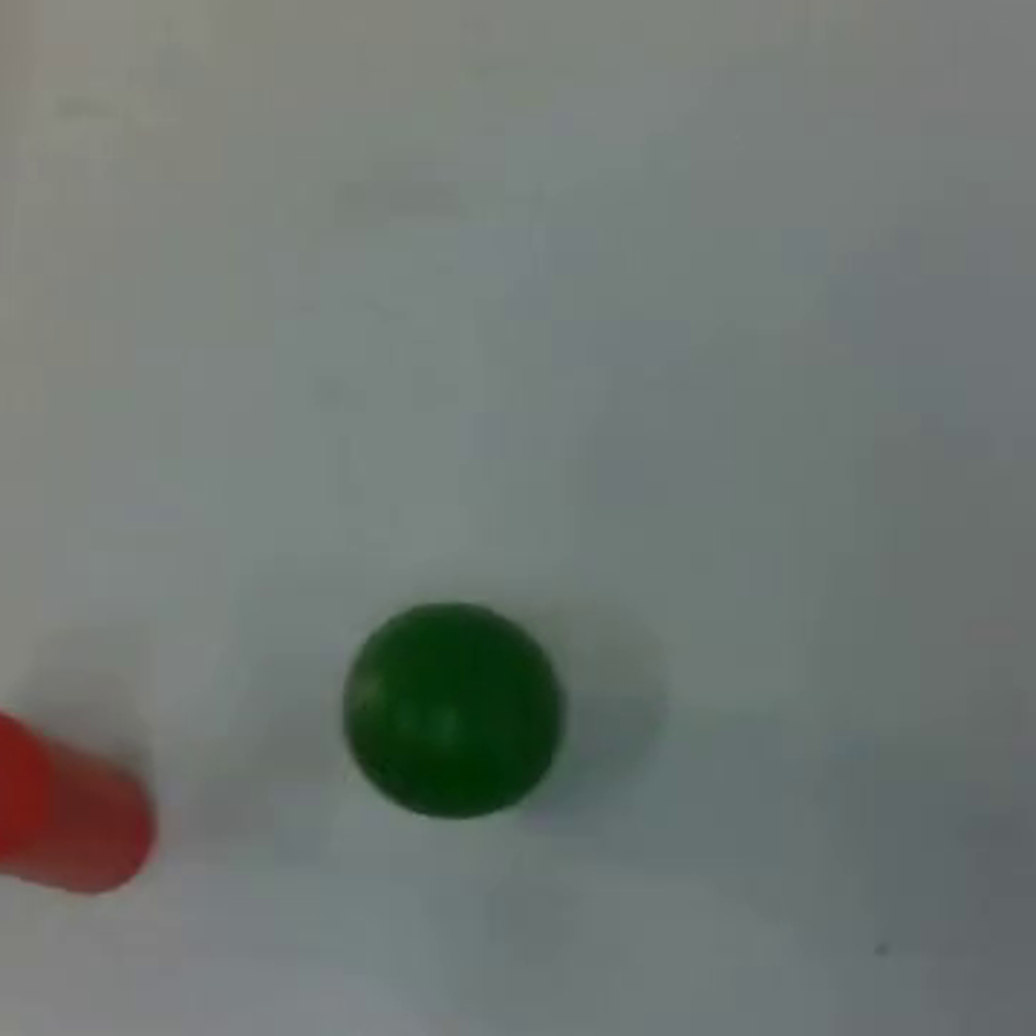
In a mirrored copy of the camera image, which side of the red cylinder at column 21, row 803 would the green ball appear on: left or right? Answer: left
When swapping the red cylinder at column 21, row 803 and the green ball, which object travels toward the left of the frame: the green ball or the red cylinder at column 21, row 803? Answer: the green ball
